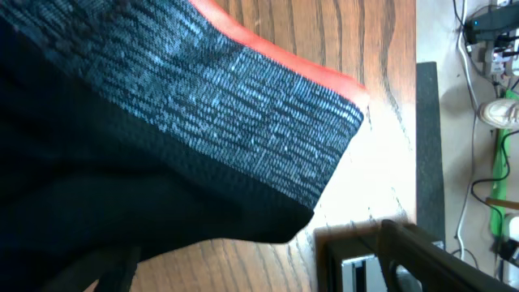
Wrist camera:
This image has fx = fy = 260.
Which way, and how far, should the hand shift sideways to be centered on the grey-and-red waistband? Use m.
Left by 0.004 m.
What two moves in the plane at right angles to the fingers would put the TCP in line with the black cloth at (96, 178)? Use m.
Left by 0.050 m / up by 0.027 m.
how far up or down should you move the gripper, in its own frame, to line up on the grey-and-red waistband? Use m.
Up by 0.049 m.
How far back from the lens is the black cloth? Use m.
0.082 m.
